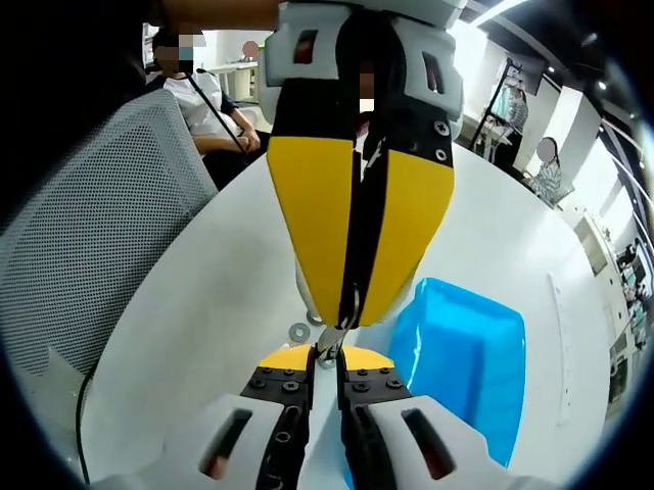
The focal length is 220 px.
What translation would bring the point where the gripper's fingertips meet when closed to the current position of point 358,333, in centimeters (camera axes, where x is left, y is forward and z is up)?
(-2.0, 3.9, -0.6)

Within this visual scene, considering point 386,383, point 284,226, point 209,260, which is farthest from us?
point 284,226

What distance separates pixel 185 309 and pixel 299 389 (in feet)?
0.450

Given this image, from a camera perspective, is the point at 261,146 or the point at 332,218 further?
the point at 261,146

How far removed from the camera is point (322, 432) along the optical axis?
11.1 centimetres

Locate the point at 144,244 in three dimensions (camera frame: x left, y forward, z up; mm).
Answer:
(204, 176, 6)

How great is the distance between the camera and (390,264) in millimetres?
52

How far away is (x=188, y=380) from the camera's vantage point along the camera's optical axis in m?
0.115

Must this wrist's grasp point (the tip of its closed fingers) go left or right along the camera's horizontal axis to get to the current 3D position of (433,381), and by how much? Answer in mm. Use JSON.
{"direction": "right", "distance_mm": 84}

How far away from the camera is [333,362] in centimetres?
14.6

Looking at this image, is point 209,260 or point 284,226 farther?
point 284,226

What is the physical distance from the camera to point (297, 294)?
178 mm

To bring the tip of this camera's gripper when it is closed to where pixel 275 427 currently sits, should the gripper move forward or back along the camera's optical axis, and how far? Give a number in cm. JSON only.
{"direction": "back", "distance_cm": 8.2}

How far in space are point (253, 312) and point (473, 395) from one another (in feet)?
0.692

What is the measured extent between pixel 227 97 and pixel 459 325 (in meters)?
1.054

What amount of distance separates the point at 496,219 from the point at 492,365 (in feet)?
0.940

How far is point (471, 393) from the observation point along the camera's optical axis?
0.131 meters

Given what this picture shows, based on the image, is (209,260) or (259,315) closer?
(259,315)

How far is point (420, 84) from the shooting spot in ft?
0.164

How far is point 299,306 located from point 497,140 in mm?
2333

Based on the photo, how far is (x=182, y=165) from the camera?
0.195 meters

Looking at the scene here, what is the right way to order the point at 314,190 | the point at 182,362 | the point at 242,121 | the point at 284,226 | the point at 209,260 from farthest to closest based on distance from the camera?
the point at 242,121
the point at 284,226
the point at 209,260
the point at 182,362
the point at 314,190

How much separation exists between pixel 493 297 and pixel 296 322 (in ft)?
0.754

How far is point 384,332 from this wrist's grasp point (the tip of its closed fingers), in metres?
0.060

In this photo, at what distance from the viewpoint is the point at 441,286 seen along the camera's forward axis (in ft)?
0.454

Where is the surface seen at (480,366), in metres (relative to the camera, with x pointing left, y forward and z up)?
(-0.146, 0.145, -0.113)

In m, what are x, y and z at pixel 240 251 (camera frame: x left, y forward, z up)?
(0.084, 0.194, -0.002)
